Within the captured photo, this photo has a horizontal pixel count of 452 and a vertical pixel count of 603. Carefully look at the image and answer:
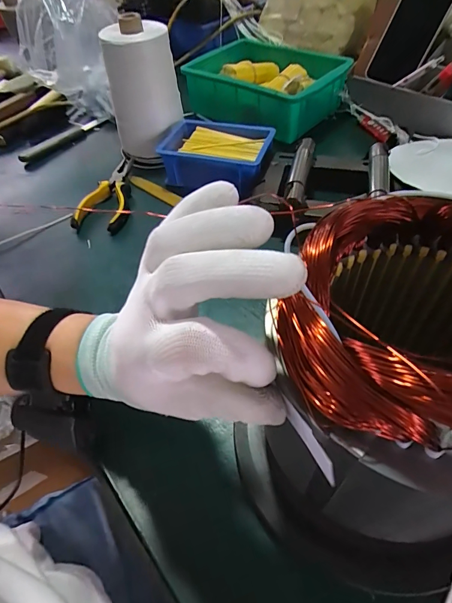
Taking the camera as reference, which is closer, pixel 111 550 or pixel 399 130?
pixel 111 550

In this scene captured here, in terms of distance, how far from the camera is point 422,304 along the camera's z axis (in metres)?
0.233

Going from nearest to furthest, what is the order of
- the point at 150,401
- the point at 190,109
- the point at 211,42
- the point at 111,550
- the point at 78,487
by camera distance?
the point at 150,401, the point at 111,550, the point at 78,487, the point at 190,109, the point at 211,42

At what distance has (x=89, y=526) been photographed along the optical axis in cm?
40.6

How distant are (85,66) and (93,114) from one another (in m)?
0.099

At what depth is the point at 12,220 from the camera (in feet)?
1.619

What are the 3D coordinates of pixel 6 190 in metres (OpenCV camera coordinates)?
(-0.332, -0.168, 0.547)

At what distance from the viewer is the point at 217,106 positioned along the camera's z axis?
24.27 inches

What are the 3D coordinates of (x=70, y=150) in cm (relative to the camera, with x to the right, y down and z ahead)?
(-25.8, -25.0, 60.1)

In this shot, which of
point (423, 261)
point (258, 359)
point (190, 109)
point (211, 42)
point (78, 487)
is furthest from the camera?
point (211, 42)

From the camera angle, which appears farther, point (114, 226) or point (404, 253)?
point (114, 226)

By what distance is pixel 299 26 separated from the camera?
695mm

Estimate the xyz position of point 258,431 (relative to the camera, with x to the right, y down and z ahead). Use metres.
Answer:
(0.025, 0.101, 0.283)

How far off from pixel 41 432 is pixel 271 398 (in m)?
0.207

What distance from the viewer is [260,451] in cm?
27.5

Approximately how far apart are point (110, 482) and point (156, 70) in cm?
50.0

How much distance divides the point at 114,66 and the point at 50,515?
0.573 m

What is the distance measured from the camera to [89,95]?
2.076 feet

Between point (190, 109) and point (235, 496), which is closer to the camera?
point (235, 496)

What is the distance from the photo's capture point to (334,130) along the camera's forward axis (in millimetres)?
606

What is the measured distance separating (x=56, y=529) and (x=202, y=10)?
0.856 metres

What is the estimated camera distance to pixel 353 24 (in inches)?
24.78

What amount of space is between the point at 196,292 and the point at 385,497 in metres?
0.159
